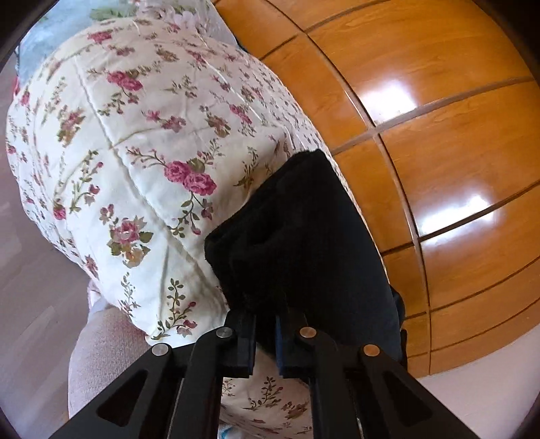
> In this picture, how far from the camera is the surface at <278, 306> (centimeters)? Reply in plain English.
Along the camera's viewing axis, the surface at <278, 306> is 9.7 cm out.
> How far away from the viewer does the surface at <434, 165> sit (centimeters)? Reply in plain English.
The distance between the lens and the surface at <434, 165> is 42.9 cm.
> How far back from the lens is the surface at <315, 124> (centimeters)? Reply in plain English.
The distance between the lens and the surface at <315, 124> is 52.3 cm.
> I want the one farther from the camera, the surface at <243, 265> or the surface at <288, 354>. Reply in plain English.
Out of the surface at <243, 265> and the surface at <288, 354>, the one further from the camera is the surface at <243, 265>.
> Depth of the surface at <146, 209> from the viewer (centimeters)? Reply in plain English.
The surface at <146, 209> is at a depth of 9.2 cm.
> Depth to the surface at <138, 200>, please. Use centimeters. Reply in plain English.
From the viewpoint of this photo, the surface at <138, 200> is 9.0 cm away.
